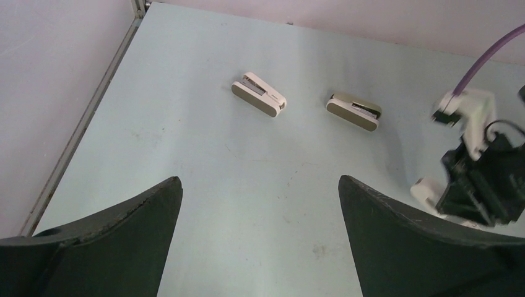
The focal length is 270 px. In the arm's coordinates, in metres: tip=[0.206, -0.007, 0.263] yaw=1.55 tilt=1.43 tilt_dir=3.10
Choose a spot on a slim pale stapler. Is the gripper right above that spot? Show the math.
Slim pale stapler: pixel (347, 106)
Going straight down, the gripper lands at: (238, 258)
Gap right in the picture ≈ 0.193 m
Gap up in the picture ≈ 0.272 m
Picture right, in the arm's axes = (cos(yaw), sin(yaw)) = (cos(1.55), sin(1.55)) = (0.021, 1.000)
Picture up, in the arm's axes = (-sin(yaw), cos(yaw)) = (-1.000, 0.021)
Move = gap right × picture right + gap up × picture up = 0.193 × (0.021, 1.000) + 0.272 × (-1.000, 0.021) = (-0.268, 0.199) m
New position = tip + move = (0.206, -0.007) + (-0.268, 0.199) = (-0.062, 0.192) m
Distance to move = √((-0.268)² + 0.199²) = 0.334 m
Lined up (within 0.02 m)? 0.334 ≥ 0.02, so no
